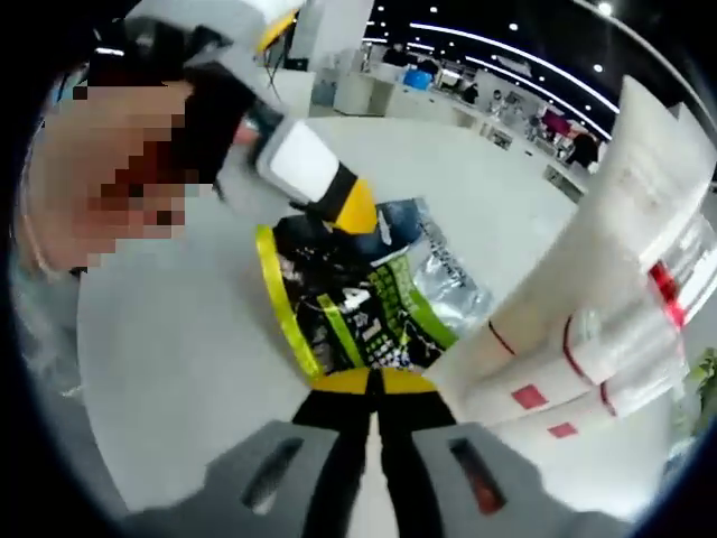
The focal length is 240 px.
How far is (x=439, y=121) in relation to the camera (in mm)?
2179

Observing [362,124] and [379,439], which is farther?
[362,124]

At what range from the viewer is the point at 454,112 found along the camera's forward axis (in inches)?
82.67

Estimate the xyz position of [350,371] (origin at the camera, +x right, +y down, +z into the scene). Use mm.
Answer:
(-10, 52, 104)

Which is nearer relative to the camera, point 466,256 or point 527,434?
point 527,434

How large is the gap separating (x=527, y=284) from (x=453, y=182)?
26.4cm

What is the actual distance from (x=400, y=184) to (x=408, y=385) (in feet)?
0.783

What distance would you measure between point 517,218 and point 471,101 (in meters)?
5.801

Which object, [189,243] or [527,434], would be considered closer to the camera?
[527,434]

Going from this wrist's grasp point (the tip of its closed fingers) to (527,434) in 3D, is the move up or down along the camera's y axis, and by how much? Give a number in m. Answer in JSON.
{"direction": "down", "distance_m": 0.066}

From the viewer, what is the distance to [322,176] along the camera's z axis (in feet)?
0.259

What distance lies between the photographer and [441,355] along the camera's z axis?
0.137 metres

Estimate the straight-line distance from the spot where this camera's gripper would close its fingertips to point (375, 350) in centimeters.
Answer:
1.0

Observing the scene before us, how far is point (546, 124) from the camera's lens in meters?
2.855

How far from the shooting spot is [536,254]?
25.7 cm

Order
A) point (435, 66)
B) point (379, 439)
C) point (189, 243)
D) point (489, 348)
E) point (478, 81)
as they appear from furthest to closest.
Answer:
1. point (478, 81)
2. point (435, 66)
3. point (189, 243)
4. point (489, 348)
5. point (379, 439)

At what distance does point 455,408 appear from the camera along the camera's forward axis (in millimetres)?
115

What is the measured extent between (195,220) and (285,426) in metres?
0.191

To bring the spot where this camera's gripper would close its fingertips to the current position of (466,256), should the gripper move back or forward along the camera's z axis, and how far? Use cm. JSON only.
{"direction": "forward", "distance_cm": 8.4}

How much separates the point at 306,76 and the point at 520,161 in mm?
1730

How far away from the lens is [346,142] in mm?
337

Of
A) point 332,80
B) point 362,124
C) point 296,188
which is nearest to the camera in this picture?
point 296,188

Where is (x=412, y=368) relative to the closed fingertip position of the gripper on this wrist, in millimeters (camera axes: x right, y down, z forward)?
(13, 7, 1)

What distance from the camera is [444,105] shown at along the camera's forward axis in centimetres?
203.5

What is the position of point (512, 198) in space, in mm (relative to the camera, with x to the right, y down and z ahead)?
(259, -119, 366)

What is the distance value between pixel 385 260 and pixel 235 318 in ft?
0.335

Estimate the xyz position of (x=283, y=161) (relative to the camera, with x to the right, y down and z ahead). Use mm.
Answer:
(-26, -30, 61)
